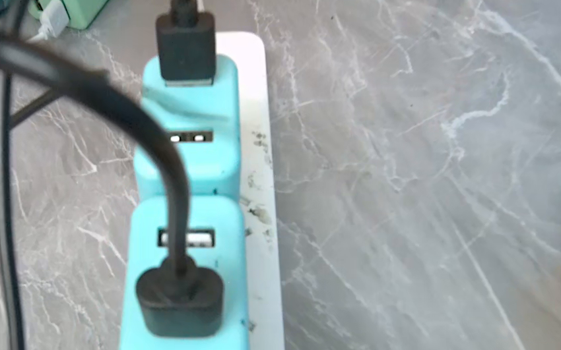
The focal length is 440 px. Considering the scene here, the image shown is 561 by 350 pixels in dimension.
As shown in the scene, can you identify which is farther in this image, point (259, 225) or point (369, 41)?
point (369, 41)

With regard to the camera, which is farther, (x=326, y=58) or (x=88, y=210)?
(x=326, y=58)

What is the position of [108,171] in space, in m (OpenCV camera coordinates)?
(-0.077, -0.002, 0.189)

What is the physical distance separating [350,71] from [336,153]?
0.045m

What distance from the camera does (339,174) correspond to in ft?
0.637

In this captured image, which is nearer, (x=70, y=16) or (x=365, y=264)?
(x=365, y=264)

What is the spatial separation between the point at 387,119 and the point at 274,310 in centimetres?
9.6

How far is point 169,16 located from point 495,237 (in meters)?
0.139

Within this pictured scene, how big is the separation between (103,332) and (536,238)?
16.0cm

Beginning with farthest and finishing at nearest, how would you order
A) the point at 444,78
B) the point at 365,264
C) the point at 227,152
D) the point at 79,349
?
the point at 444,78 → the point at 365,264 → the point at 79,349 → the point at 227,152

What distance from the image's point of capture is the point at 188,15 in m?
0.104

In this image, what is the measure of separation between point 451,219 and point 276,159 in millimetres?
70

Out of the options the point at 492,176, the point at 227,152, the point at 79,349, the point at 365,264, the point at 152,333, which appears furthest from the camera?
the point at 492,176

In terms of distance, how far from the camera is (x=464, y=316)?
163 millimetres

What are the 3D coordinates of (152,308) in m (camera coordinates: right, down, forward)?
(-0.021, 0.020, 0.069)

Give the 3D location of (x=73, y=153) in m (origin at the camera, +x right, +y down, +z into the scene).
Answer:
(-0.096, -0.010, 0.194)

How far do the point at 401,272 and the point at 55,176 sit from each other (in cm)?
14.8

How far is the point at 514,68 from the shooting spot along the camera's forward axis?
0.229m

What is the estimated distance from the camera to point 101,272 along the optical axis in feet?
0.532

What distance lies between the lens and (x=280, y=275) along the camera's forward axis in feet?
0.548

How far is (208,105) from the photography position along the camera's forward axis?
0.110 metres

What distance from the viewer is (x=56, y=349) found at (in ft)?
0.472

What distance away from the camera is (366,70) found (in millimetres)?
227
